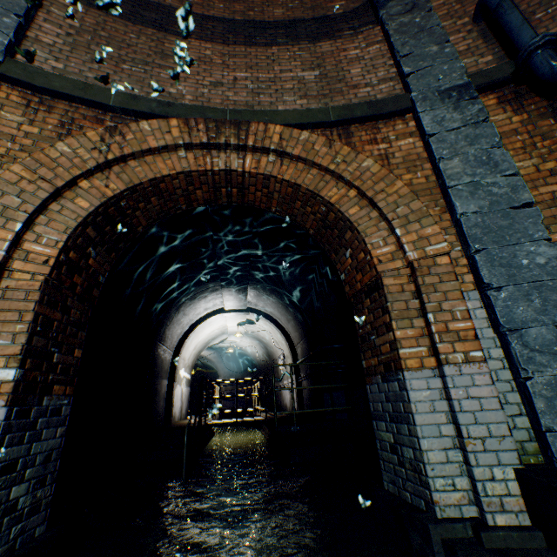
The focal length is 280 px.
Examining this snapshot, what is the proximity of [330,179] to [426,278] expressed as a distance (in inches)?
64.9

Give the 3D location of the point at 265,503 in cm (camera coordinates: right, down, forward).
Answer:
(-20, 358, 444)

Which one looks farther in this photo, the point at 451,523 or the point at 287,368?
the point at 287,368

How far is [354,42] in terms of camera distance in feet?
14.8

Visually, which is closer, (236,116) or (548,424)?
(548,424)

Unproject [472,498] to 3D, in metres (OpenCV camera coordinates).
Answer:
(1.51, 1.72, 2.18)

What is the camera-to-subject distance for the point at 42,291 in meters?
2.49

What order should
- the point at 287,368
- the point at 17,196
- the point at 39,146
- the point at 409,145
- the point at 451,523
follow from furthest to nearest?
the point at 287,368
the point at 409,145
the point at 39,146
the point at 17,196
the point at 451,523

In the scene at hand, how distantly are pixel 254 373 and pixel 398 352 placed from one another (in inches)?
633

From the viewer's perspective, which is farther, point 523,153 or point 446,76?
point 446,76

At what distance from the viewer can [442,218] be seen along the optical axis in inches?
121

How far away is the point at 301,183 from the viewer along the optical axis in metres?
3.50

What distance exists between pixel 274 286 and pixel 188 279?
245 cm

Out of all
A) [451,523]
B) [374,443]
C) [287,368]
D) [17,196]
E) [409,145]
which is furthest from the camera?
[287,368]

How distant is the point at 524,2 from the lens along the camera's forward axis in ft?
12.3

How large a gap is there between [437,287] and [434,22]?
4.00 metres

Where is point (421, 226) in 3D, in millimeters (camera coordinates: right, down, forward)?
(1500, -543, 2918)

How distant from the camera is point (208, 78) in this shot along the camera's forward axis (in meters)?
4.11

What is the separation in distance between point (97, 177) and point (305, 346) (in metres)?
7.27

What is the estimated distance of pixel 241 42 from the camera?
181 inches

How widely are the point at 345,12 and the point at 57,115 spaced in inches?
194

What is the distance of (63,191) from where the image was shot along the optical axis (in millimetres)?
2797

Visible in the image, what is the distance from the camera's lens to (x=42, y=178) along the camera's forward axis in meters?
2.68
